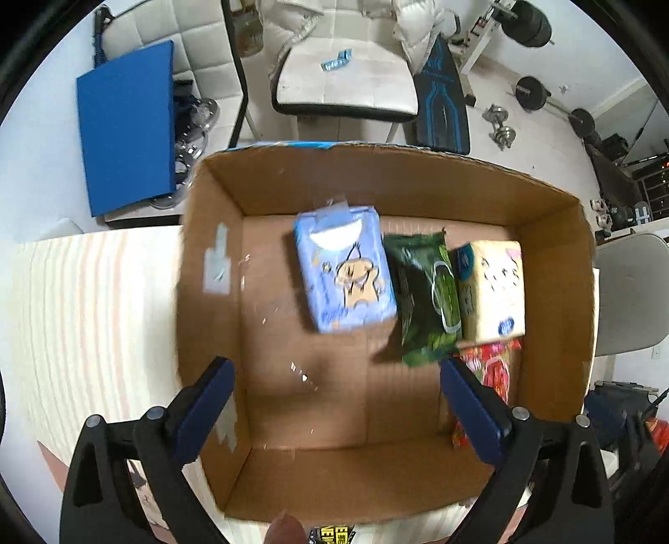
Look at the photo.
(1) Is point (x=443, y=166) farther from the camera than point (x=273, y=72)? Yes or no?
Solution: No.
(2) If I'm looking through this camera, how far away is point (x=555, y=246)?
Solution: ~7.8 inches.
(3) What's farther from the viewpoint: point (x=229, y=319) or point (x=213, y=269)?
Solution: Point (x=229, y=319).
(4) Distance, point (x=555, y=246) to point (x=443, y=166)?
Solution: ~6.8 inches.
